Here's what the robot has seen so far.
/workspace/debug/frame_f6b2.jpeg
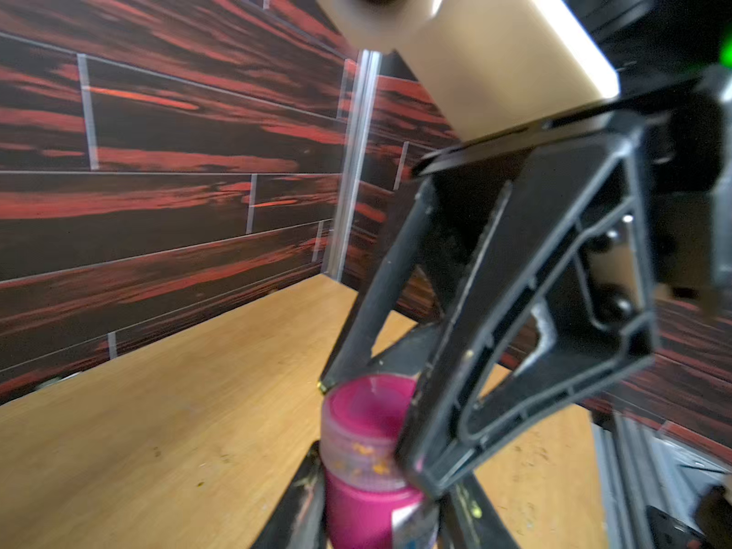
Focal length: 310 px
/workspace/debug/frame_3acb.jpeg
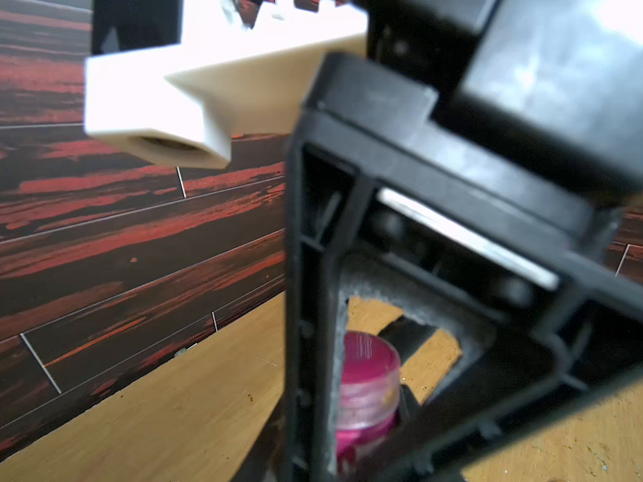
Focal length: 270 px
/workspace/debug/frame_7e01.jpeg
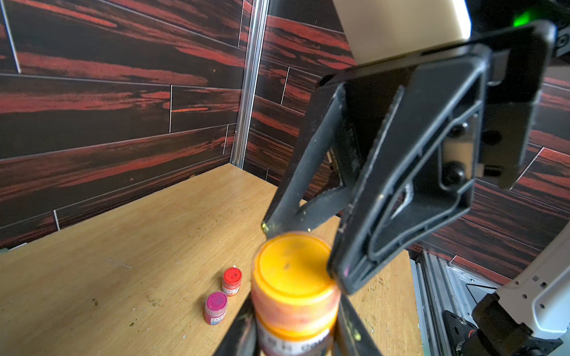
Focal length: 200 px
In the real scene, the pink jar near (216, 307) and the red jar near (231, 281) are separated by 1.9 in, point to point.
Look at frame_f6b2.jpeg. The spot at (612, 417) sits 23.3 in from the camera.
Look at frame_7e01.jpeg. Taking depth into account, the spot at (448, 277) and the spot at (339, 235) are 27.2 in apart.
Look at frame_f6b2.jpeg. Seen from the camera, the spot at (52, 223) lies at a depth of 13.9 in.
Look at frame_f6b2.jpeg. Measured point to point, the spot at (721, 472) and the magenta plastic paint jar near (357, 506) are 33.0 in apart.
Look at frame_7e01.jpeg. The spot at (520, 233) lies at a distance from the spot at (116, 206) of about 40.4 in.
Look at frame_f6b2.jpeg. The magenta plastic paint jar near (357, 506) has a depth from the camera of 2.7 in.
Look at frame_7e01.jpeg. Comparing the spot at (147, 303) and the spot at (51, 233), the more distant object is the spot at (51, 233).
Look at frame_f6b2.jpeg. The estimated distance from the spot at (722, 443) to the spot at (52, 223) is 41.8 in.
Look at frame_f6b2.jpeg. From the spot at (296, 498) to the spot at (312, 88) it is 25.5 in.
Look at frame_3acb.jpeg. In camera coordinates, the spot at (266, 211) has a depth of 22.7 in.
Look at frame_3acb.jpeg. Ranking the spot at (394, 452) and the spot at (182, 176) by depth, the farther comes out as the spot at (182, 176).
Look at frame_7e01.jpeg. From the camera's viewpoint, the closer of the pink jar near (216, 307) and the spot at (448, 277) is the pink jar near (216, 307).
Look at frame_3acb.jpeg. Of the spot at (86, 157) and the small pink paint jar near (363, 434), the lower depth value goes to the small pink paint jar near (363, 434).
